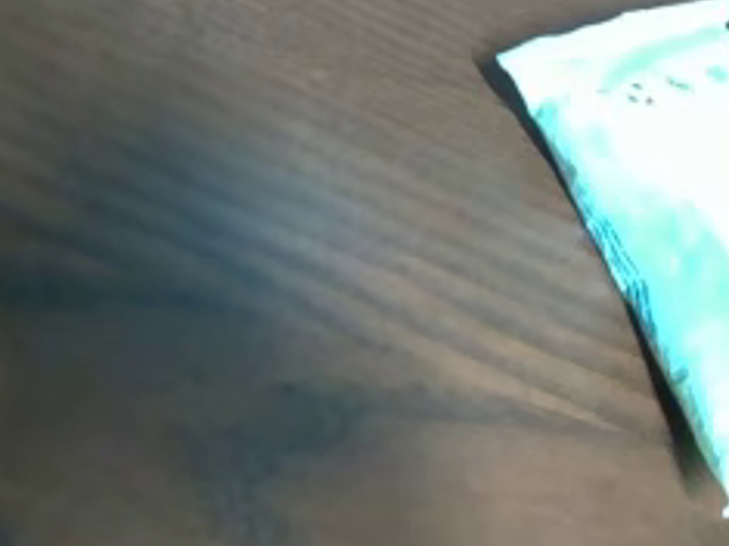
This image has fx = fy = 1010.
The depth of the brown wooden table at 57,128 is 20.9 centimeters.
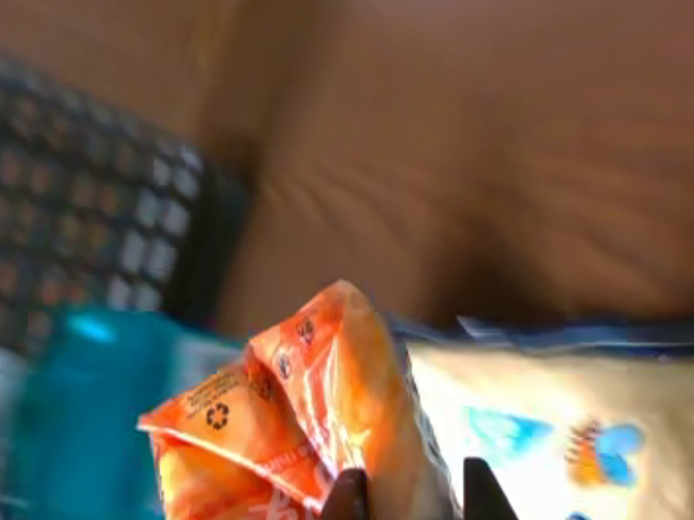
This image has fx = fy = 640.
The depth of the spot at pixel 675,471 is 13.7 centimeters.
